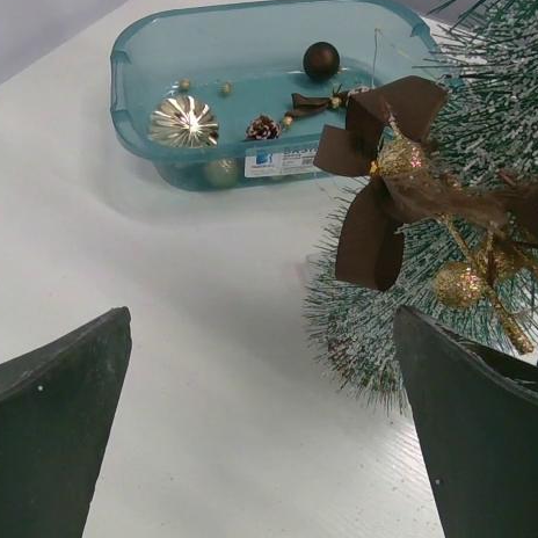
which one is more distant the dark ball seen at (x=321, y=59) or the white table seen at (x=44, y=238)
dark ball
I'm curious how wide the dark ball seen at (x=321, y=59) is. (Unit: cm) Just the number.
4.6
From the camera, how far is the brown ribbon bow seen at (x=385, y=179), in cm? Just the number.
14.2
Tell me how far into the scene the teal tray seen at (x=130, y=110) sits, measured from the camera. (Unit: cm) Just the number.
46.7
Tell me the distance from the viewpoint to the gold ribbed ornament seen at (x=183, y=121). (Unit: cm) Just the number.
46.8
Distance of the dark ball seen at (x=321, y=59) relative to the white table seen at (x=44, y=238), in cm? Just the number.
39.3
